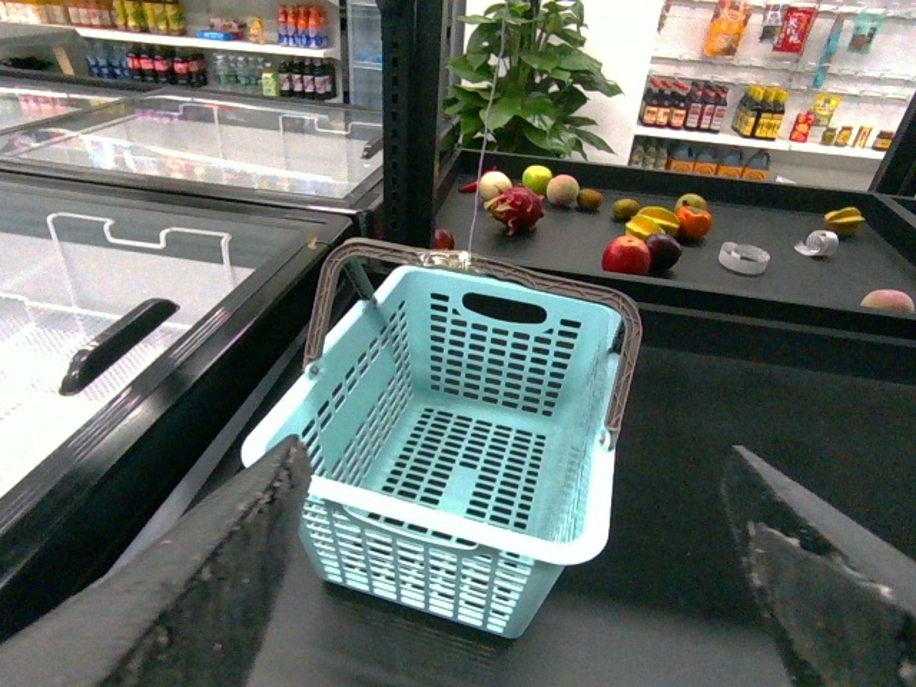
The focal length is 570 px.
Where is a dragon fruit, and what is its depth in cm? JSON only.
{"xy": [517, 206], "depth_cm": 129.0}
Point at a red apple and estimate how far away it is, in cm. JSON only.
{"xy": [627, 256], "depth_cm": 114.3}
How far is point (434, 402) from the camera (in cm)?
79.4
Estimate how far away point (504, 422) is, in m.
0.769
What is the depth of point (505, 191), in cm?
131.4
